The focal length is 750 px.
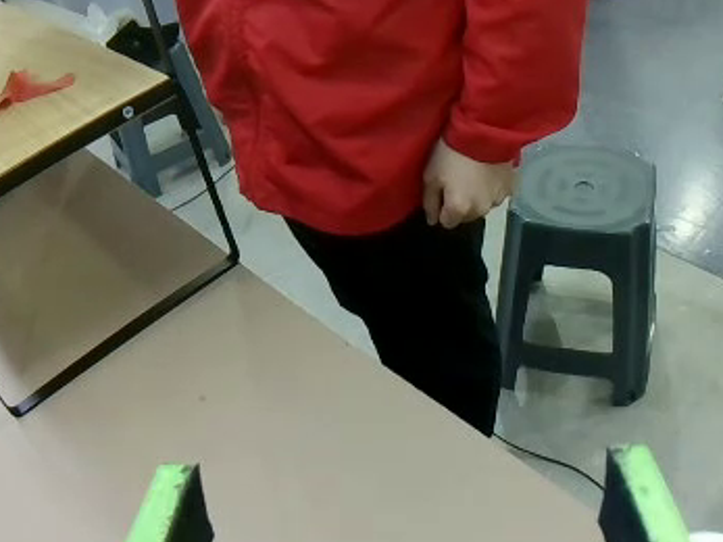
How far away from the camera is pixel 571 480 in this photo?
1.294 metres

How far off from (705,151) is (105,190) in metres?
1.854

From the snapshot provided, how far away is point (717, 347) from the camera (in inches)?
56.87

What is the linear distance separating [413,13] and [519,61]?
91mm

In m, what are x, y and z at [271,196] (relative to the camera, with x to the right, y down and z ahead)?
(-0.085, -0.070, 0.708)

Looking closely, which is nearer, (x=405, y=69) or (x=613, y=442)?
(x=405, y=69)

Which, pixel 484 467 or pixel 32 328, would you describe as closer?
pixel 484 467

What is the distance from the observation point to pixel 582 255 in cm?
127.2

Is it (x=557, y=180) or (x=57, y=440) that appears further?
(x=557, y=180)

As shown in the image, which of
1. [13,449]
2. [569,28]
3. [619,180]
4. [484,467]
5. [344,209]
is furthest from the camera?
[619,180]

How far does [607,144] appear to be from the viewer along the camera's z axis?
6.971ft

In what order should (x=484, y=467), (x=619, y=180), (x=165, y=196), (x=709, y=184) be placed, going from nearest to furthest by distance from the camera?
(x=484, y=467) < (x=619, y=180) < (x=709, y=184) < (x=165, y=196)

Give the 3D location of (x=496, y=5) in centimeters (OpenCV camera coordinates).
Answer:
(9.5, -18.6, 49.8)

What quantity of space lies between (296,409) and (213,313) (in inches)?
4.55

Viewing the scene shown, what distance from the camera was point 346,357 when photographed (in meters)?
0.486

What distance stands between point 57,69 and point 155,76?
0.105 meters

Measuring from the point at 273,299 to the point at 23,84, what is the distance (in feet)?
0.810

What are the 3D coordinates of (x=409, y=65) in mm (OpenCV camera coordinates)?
(37, -160, 571)

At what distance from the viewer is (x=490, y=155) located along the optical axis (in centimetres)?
56.9

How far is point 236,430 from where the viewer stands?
455mm

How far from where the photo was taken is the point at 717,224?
5.856 feet

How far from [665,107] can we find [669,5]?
87.3cm

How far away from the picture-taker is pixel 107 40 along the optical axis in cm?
202.9
